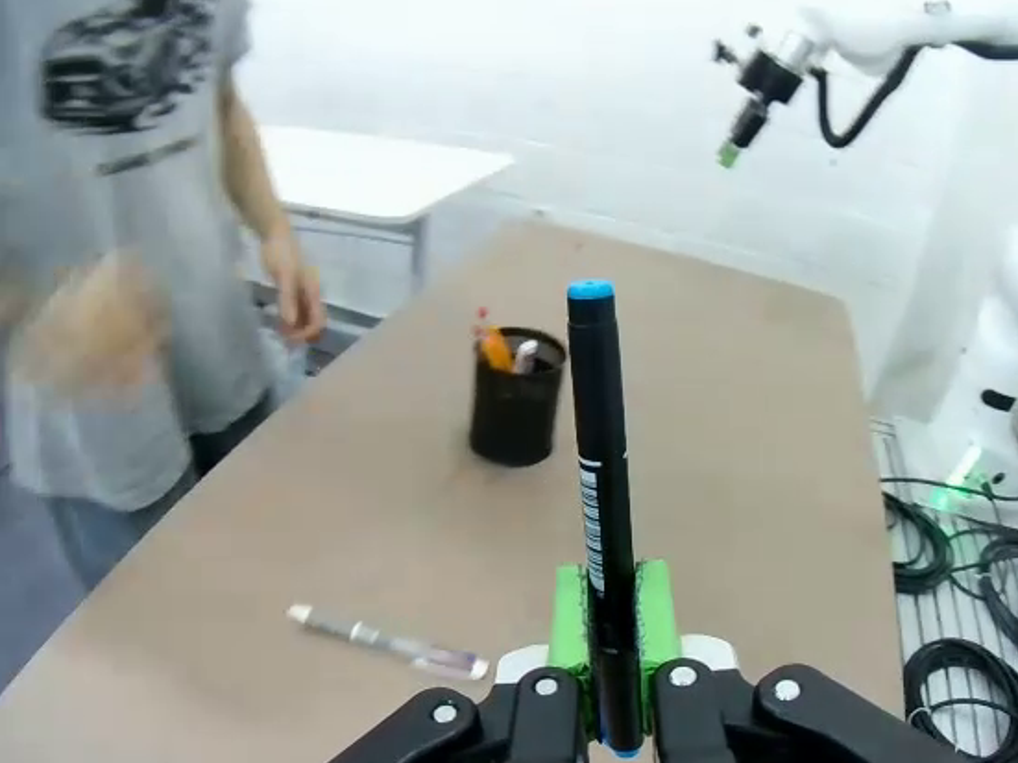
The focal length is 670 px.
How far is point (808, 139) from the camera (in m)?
1.77
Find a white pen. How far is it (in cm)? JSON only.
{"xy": [457, 664], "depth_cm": 41.2}
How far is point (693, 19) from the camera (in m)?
1.68
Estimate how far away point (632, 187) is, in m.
2.01
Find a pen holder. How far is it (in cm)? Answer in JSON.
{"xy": [514, 409], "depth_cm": 56.4}
